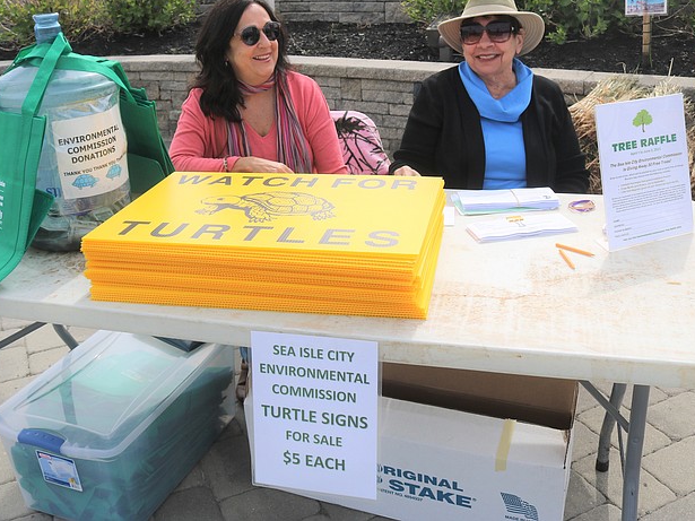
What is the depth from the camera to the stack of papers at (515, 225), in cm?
170.4
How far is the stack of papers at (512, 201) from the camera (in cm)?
185.1
